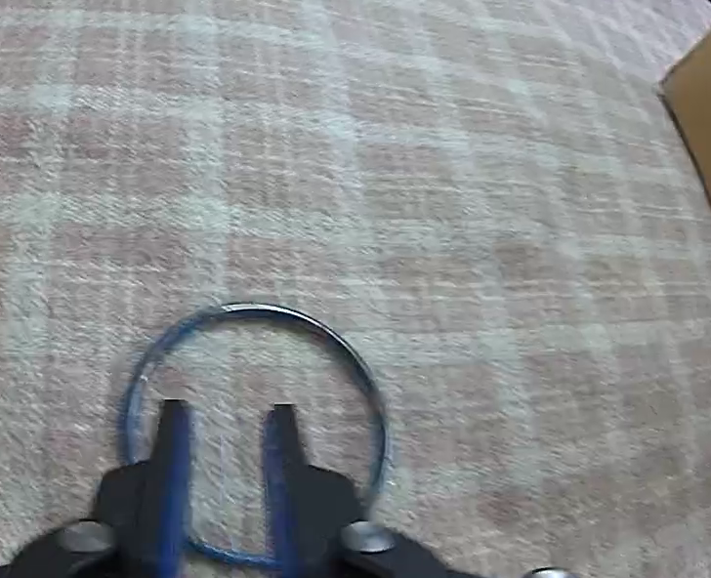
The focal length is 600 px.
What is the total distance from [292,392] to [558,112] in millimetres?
183

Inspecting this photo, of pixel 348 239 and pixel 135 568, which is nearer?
pixel 135 568

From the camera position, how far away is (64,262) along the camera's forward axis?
143 mm

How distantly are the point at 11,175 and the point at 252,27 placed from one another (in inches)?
4.16

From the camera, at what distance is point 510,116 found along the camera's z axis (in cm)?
24.0

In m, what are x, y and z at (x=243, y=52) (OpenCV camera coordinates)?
(-0.037, -0.083, 0.198)

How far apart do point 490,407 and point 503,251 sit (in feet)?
0.19

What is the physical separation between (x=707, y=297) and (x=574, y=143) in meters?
0.10

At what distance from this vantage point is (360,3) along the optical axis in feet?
0.78

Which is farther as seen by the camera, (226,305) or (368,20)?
(368,20)

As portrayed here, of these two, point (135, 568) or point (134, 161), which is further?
point (134, 161)

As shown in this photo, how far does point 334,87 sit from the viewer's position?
8.16 inches

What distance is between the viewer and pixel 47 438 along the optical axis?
124 mm

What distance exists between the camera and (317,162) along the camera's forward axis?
190mm

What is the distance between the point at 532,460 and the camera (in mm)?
177

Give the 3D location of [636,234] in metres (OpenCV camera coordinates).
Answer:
(0.125, -0.022, 0.245)

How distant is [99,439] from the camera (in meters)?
0.13
